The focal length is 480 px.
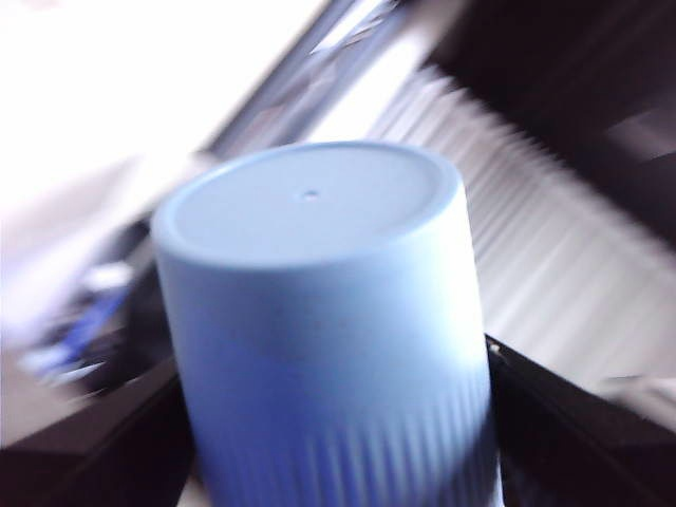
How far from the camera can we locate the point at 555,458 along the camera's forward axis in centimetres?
9.2

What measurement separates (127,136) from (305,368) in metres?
1.073

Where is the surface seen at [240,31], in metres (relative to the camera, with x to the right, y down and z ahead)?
(-0.249, -0.527, 1.138)

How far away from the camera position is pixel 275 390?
8.1 centimetres

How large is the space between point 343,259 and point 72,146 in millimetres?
998

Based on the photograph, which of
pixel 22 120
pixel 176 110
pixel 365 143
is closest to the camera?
pixel 365 143

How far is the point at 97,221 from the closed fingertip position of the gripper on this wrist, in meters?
1.179

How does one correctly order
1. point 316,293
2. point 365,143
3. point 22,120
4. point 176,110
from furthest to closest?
point 176,110 → point 22,120 → point 365,143 → point 316,293

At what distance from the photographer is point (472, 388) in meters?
0.095

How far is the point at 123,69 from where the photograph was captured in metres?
0.889

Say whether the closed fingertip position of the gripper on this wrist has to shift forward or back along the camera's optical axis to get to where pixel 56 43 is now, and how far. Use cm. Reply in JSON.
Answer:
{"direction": "forward", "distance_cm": 61.4}

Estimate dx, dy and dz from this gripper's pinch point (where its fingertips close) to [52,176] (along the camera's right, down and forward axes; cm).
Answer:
(-56.0, -17.4, 78.7)

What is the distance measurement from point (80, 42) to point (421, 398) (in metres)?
0.905

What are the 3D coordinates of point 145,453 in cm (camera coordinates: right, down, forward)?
(-3.9, 3.9, 9.3)

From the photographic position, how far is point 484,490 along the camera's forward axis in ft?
0.322

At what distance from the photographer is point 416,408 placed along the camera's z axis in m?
0.085

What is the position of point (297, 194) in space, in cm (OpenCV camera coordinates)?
(-0.9, -1.1, 9.3)

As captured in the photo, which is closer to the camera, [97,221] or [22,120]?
[22,120]

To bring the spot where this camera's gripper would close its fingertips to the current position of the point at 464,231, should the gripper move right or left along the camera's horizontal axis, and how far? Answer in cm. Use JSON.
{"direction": "right", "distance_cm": 2.2}

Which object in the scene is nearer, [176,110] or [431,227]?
[431,227]

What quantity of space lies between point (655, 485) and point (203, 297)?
0.073 m

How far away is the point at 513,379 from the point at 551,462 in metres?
0.018

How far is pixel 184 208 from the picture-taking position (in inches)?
3.64

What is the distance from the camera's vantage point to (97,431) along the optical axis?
8.3 centimetres

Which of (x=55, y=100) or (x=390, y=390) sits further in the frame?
(x=55, y=100)

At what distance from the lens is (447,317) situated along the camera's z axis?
3.42 inches

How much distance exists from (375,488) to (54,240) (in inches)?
46.04
